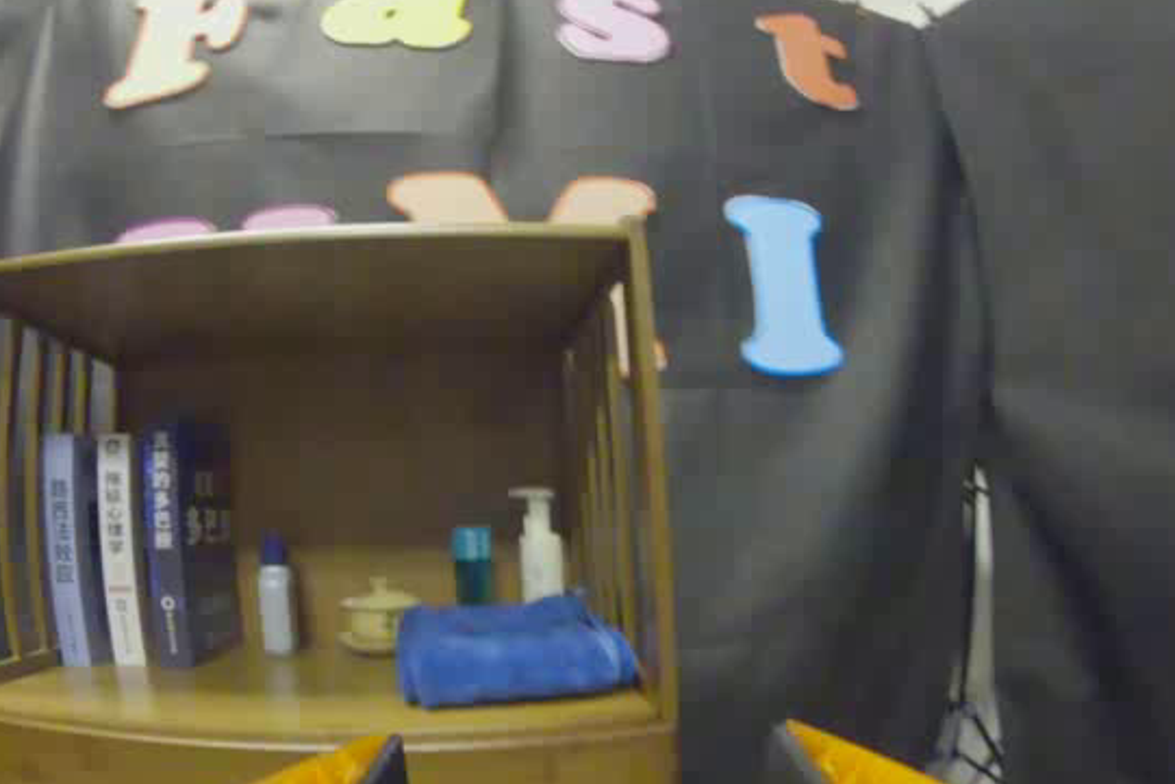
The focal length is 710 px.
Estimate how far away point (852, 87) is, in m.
1.097
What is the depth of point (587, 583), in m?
0.694
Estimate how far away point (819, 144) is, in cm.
105.5
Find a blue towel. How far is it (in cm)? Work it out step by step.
Pixel: (485, 650)
Edge pixels: (397, 660), (624, 640)
Apparent span = sqrt((624 - 397)^2 + (660 - 640)^2) = 228 px
Actual span ≈ 17.1 cm
Distance = focal length * actual span / apparent span = 710 * 17.1 / 228 = 53.3 cm
